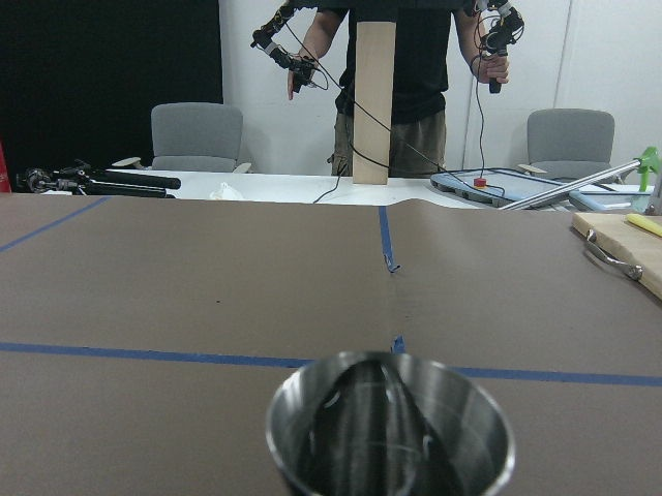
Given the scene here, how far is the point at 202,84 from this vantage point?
232.6 cm

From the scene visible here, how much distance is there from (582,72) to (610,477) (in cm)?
259.7

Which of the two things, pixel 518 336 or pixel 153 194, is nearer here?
pixel 518 336

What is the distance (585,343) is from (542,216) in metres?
0.332

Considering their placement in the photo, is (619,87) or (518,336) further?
(619,87)

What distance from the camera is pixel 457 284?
1.441 feet

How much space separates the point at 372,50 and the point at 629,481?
3.673ft

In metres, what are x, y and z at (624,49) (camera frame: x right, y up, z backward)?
(1.418, 0.979, -2.318)

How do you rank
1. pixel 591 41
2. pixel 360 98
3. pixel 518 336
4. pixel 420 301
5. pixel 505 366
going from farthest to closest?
1. pixel 591 41
2. pixel 360 98
3. pixel 420 301
4. pixel 518 336
5. pixel 505 366

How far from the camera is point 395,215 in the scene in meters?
0.636

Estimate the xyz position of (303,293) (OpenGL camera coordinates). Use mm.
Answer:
(-24, -38, -416)

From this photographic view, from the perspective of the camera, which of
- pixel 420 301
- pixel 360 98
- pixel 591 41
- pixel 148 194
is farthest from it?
pixel 591 41

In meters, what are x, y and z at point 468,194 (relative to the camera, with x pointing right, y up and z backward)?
(0.319, 0.131, -1.125)

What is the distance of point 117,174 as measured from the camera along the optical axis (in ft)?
3.112

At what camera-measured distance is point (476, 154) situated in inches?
99.06

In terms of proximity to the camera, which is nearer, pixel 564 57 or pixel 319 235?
pixel 319 235

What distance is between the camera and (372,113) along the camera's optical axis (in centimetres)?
122.3

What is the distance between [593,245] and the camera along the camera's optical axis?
19.77 inches

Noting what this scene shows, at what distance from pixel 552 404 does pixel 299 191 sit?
37.83 inches

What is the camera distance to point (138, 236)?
55.1 centimetres

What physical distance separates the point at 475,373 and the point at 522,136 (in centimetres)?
244.1

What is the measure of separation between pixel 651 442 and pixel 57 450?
0.309 meters

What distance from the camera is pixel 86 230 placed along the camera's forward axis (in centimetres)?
56.4
